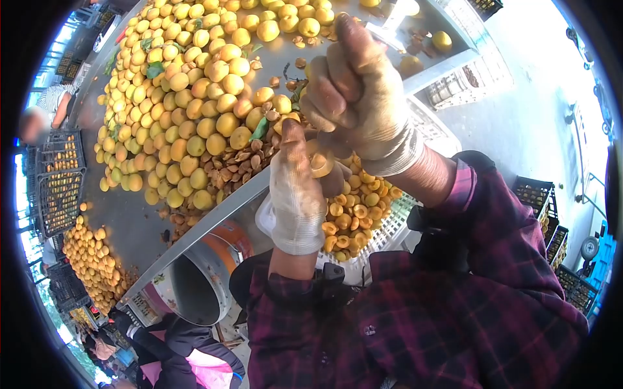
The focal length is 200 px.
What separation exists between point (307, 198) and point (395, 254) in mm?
317

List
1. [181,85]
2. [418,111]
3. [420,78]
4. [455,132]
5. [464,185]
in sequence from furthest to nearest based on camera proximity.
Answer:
1. [455,132]
2. [418,111]
3. [181,85]
4. [420,78]
5. [464,185]

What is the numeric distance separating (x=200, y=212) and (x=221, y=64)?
29.6 centimetres

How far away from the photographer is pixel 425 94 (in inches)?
26.53

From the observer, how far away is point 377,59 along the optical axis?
11.1 cm

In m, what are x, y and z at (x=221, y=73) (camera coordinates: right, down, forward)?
(-0.182, -0.223, 0.294)

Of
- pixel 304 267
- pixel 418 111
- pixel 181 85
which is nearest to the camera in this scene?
pixel 304 267

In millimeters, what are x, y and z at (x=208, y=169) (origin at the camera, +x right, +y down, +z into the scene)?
(-206, -42, 331)

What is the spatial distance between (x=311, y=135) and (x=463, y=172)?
170mm

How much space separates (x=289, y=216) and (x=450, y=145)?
51.7 cm

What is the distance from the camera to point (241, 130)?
301mm

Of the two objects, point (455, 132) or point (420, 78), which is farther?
point (455, 132)

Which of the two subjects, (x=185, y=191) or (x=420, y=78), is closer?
(x=420, y=78)

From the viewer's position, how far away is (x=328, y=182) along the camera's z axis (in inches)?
8.54

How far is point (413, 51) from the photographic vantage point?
0.309 metres

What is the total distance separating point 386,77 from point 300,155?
104mm

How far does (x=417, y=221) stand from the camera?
0.243 meters

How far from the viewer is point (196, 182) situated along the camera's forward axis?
0.328m

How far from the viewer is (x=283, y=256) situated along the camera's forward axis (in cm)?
20.9

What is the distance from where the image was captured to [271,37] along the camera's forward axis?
0.297 metres

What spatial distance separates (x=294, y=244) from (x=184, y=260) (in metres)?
0.579

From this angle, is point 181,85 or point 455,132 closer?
point 181,85

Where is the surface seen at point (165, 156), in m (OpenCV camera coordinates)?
(-0.326, -0.075, 0.326)
